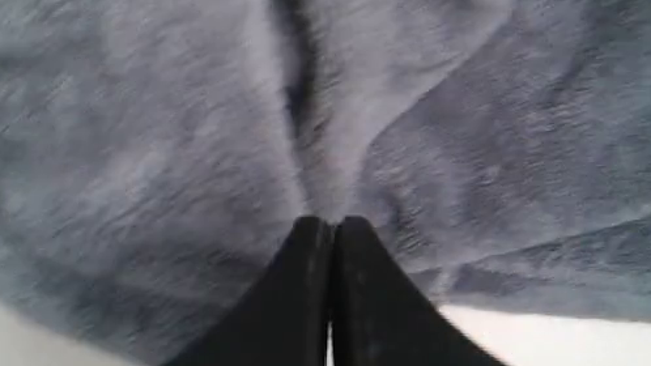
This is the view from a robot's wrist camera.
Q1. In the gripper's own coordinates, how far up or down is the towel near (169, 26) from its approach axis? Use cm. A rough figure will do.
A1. Up by 4 centimeters.

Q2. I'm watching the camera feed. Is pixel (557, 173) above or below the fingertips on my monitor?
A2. Above.

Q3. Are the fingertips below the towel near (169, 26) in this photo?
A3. Yes.

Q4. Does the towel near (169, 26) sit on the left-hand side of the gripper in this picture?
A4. Yes.

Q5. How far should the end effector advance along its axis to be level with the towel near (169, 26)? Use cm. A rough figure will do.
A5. 5 centimeters.

